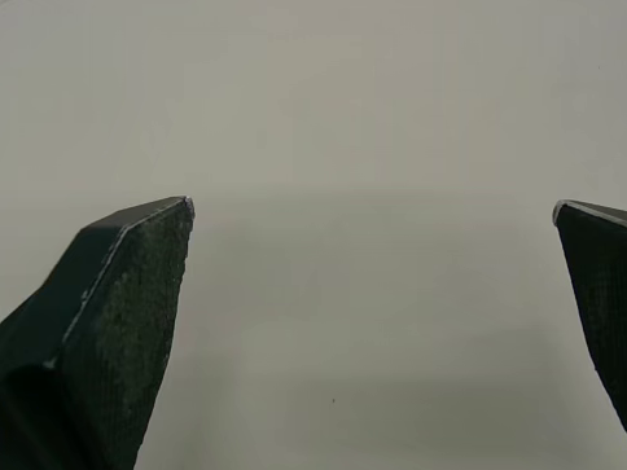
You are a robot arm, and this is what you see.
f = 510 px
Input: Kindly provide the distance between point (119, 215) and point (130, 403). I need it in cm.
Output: 2.8 cm
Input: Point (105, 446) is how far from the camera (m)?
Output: 0.064 m
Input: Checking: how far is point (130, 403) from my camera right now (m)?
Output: 0.070 m
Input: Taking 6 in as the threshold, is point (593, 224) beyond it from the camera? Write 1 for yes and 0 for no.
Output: 0
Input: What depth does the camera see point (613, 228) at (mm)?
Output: 75 mm
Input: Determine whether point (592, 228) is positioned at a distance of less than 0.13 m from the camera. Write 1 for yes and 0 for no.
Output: 1
